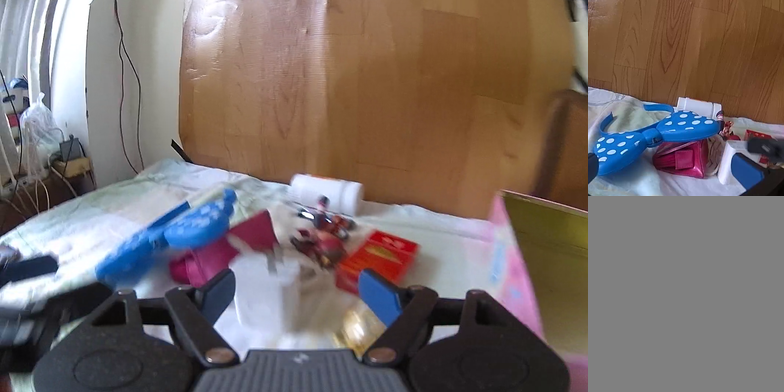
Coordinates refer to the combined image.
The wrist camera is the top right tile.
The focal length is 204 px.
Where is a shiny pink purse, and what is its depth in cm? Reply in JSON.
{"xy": [685, 159], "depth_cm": 25.3}
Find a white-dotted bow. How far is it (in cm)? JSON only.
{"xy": [641, 142], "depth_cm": 23.4}
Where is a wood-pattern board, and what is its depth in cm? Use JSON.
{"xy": [696, 27], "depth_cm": 47.5}
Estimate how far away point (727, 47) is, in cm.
48.2
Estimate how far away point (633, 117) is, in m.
0.40
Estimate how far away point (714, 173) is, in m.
0.26
